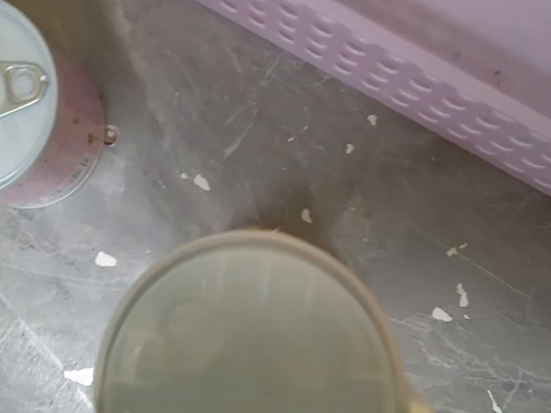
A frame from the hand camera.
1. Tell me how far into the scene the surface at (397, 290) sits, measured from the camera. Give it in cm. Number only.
25.2
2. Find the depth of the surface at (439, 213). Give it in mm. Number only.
255
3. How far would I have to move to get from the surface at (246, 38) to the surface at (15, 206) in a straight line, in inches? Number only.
5.5
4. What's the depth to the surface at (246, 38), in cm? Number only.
25.0
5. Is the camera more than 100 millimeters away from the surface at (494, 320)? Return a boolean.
True
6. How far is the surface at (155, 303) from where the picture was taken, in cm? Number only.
10.8
